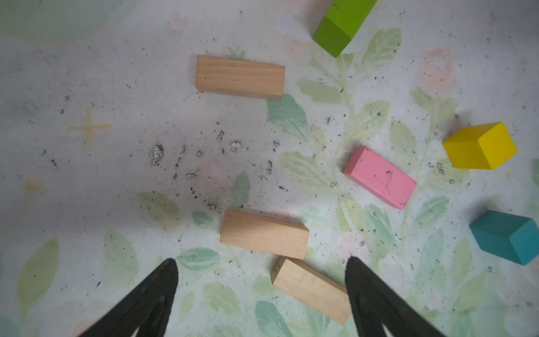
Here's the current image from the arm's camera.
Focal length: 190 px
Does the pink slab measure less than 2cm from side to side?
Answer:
No
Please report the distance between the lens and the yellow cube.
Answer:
Roughly 16.4cm
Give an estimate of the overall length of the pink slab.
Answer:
Roughly 6.3cm
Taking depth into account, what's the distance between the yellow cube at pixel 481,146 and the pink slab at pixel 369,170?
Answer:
Roughly 9.6cm
